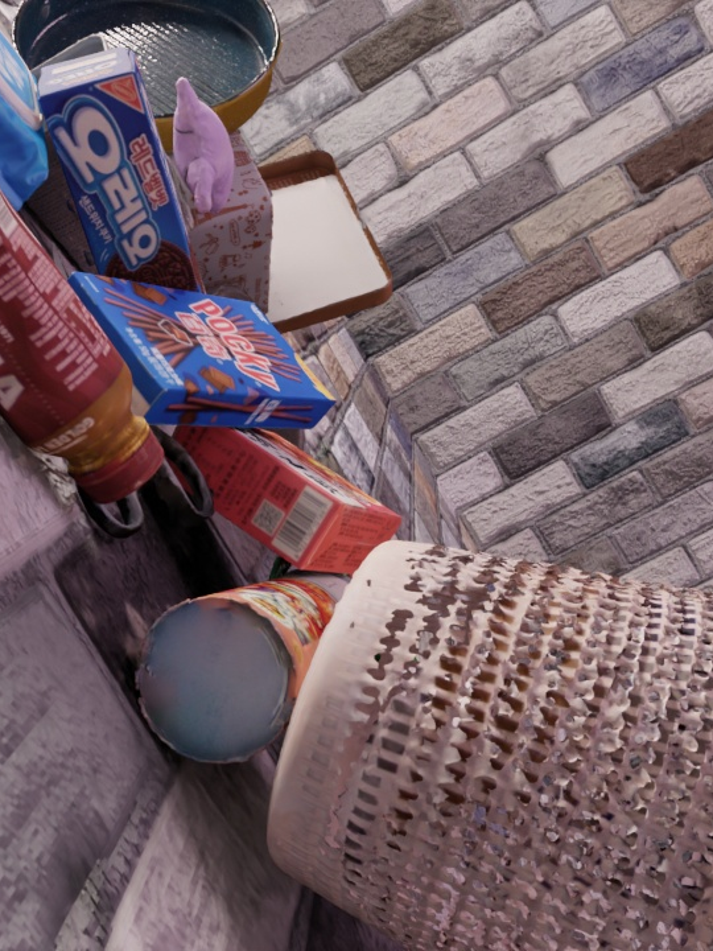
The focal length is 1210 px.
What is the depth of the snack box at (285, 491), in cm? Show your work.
Edges: (178, 428), (368, 555)
Physical size across the line of sight ≈ 12.9 cm
Apparent size = √((368 − 178)² + (555 − 428)²) = 229 px
Depth = focal length × physical size ÷ apparent size = 1210 × 12.9 ÷ 229 = 68.2 cm
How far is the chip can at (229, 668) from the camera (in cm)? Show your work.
Edges: (152, 730), (347, 579)
Physical size across the line of sight ≈ 12.0 cm
Apparent size = √((347 − 152)² + (730 − 579)²) = 247 px
Depth = focal length × physical size ÷ apparent size = 1210 × 12.0 ÷ 247 = 58.8 cm
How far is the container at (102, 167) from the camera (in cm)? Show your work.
Edges: (85, 38), (172, 287)
Physical size across the line of sight ≈ 16.7 cm
Apparent size = √((172 − 85)² + (287 − 38)²) = 264 px
Depth = focal length × physical size ÷ apparent size = 1210 × 16.7 ÷ 264 = 76.5 cm
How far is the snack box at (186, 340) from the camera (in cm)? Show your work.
Edges: (69, 276), (334, 404)
Physical size across the line of sight ≈ 15.6 cm
Apparent size = √((334 − 69)² + (404 − 276)²) = 294 px
Depth = focal length × physical size ÷ apparent size = 1210 × 15.6 ÷ 294 = 64.2 cm
